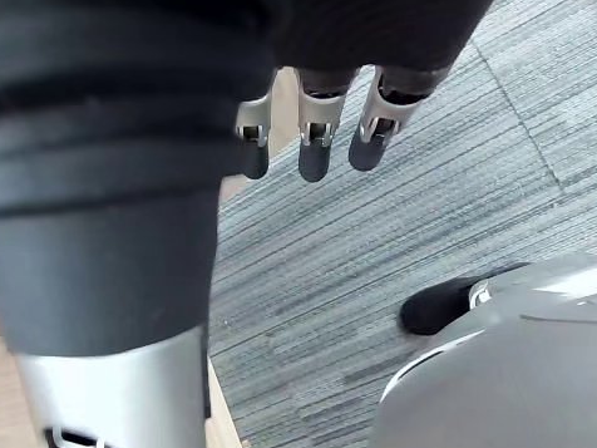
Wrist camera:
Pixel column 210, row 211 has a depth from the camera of 0.061 meters.
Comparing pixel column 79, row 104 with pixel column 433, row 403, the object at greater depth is pixel column 433, row 403.
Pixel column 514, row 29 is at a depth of 0.592 meters.
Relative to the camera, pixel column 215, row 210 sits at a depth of 0.063 meters.
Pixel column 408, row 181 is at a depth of 0.591 meters.
